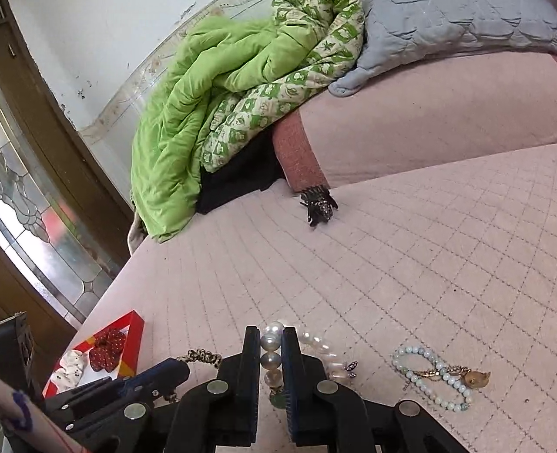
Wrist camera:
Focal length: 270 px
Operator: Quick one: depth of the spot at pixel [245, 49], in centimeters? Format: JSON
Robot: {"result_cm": 52.4}
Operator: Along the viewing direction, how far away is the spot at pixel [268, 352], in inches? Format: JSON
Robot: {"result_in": 4.4}
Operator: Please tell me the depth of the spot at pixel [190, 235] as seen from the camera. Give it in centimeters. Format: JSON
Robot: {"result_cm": 61.3}
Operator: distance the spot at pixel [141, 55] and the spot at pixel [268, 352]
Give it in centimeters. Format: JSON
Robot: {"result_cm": 109.6}
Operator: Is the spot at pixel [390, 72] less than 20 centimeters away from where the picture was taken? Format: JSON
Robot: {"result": false}
